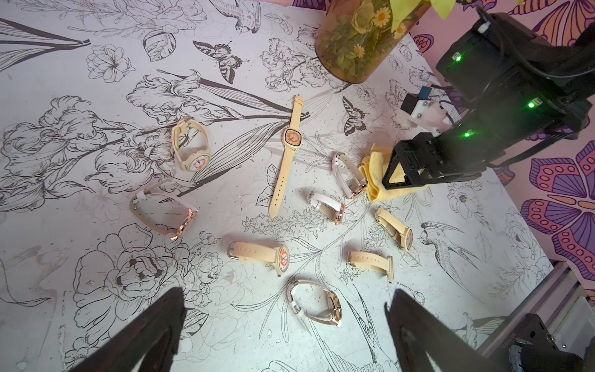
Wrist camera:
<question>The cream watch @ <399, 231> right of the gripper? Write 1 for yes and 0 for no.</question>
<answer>1</answer>
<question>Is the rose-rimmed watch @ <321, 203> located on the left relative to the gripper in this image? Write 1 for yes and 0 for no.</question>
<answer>0</answer>
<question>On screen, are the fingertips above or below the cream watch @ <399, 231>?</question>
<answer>below</answer>
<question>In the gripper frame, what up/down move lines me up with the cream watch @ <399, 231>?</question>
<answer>12.5 cm down</answer>
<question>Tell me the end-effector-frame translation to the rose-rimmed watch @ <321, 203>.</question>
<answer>5.0 cm right, 8.0 cm down, 20.5 cm forward</answer>
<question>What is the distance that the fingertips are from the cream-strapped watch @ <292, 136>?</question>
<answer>27.9 cm</answer>
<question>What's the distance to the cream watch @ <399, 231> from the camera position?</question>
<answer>32.8 cm</answer>
